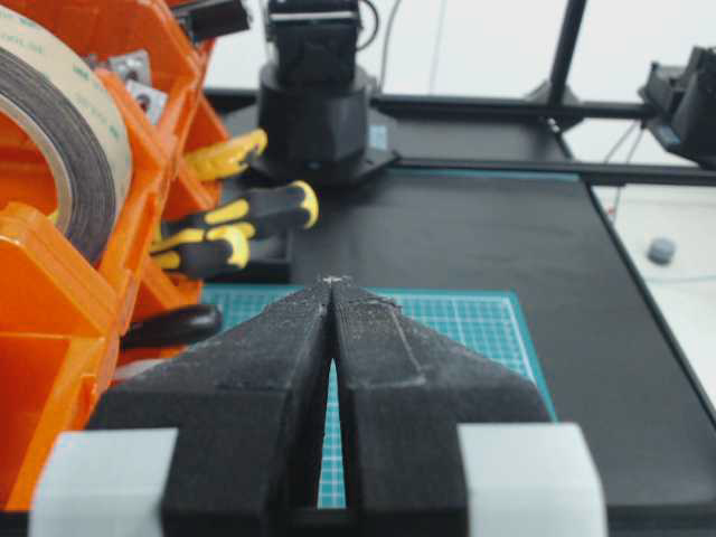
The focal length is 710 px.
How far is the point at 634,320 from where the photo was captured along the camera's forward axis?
0.628 m

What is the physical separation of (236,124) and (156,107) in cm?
51.4

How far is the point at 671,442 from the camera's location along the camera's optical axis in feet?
1.714

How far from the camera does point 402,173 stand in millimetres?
802

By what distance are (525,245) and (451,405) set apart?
2.154 ft

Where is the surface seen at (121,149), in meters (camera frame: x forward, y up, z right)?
(0.253, 0.041, -0.079)

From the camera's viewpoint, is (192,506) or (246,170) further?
(246,170)

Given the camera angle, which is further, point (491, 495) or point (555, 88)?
point (555, 88)

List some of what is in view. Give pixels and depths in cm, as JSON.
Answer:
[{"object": "yellow cutter", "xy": [229, 154], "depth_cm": 47.6}]

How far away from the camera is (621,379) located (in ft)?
1.871

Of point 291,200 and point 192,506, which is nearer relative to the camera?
point 192,506

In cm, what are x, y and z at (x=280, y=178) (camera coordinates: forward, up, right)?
(74.6, 9.0, -6.8)

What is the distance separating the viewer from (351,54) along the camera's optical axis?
0.702 metres

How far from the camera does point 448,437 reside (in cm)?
7.0

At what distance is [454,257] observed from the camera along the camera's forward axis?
68.4 cm

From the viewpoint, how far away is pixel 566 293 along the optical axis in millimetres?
652

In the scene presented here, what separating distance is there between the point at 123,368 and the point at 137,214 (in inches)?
3.39

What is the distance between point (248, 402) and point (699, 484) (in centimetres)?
51.2
